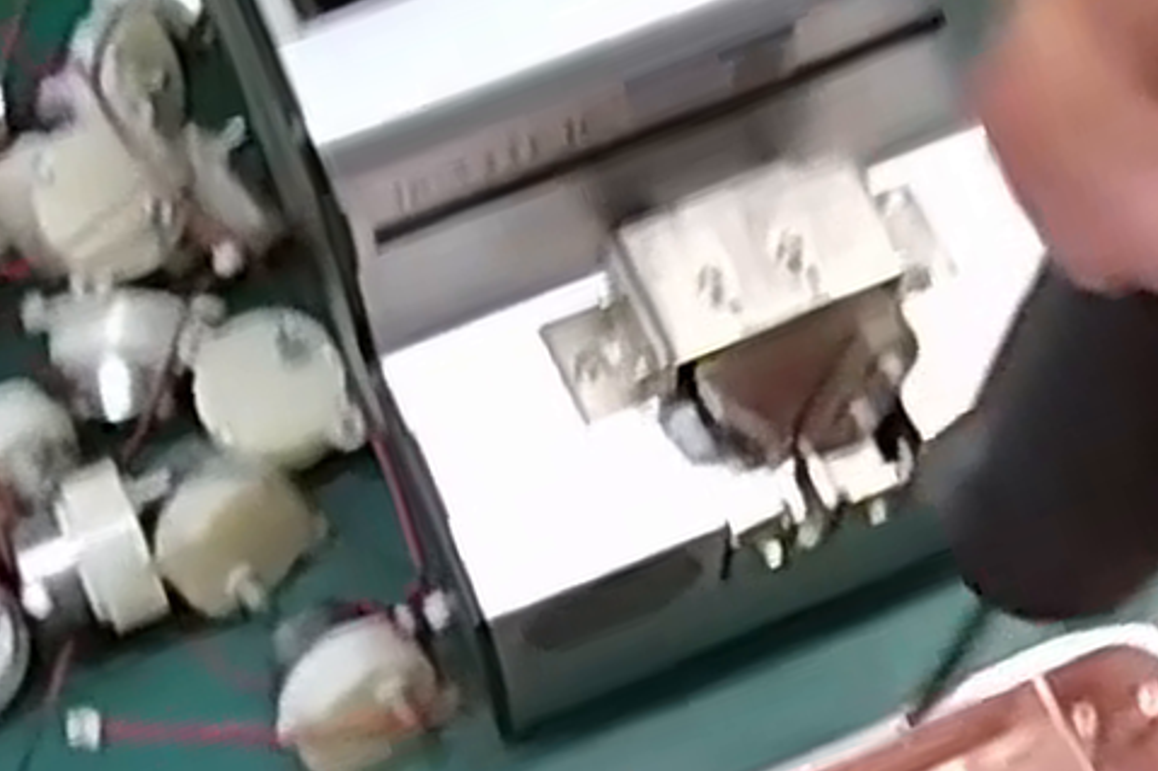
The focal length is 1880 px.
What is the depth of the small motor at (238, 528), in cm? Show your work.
Edge pixels: (286, 474), (175, 597)
Actual size ≈ 3.5 cm
Size in pixels = √((286 − 175)² + (597 − 474)²) = 166 px
Distance = focal length × actual size ÷ size in pixels = 1880 × 3.5 ÷ 166 = 39.6 cm
